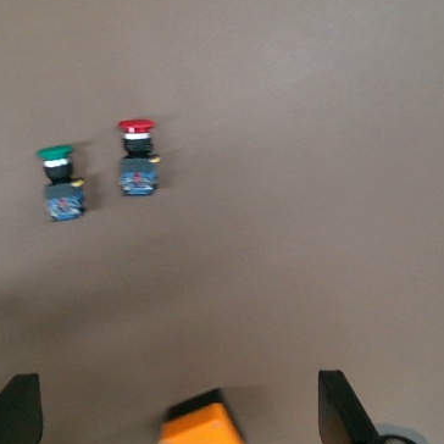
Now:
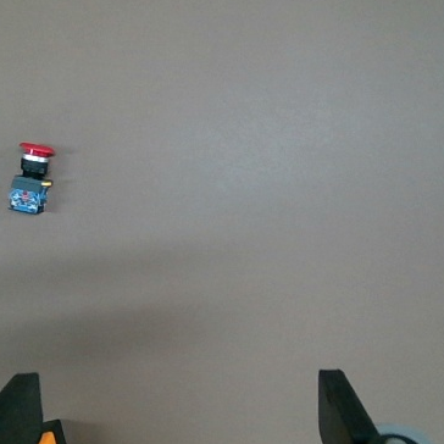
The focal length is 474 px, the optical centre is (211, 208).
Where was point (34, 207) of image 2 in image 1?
[149, 188]
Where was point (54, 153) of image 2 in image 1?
[153, 124]
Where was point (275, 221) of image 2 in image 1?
[409, 145]
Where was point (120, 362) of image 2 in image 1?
[269, 324]
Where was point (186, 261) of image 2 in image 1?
[318, 209]
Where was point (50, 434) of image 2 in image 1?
[216, 405]
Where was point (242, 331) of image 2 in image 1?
[391, 269]
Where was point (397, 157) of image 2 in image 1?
out of view
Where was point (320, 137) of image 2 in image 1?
out of view
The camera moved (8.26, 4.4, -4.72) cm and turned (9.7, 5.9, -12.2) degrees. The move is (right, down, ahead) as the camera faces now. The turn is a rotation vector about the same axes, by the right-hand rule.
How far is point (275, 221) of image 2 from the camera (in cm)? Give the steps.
Same point in image 1: (409, 145)
Lens distortion: small
Without the rotation = (409, 145) rotated by (-9.7, -5.9, 12.2) degrees = (354, 262)
Shift in x = 354 - 275 = 79 px
Pixels from centre = 354 - 211 = 143 px
Depth = (focal length × move right - pixels from centre × move ahead) / shift = (474 × 8.26 - 143 × (-4.72)) / 79 = (3915.24 - (-674.96)) / 79 = 4590.2 / 79 = 58.1 cm
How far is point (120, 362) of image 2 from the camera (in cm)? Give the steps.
Same point in image 1: (269, 324)
Lens distortion: small
Without the rotation = (269, 324) rotated by (-9.7, -5.9, 12.2) degrees = (186, 417)
Shift in x = 186 - 120 = 66 px
Pixels from centre = 186 - 211 = -25 px
Depth = (focal length × move right - pixels from centre × move ahead) / shift = (474 × 8.26 - (-25) × (-4.72)) / 66 = (3915.24 - 118) / 66 = 3797.24 / 66 = 57.5 cm
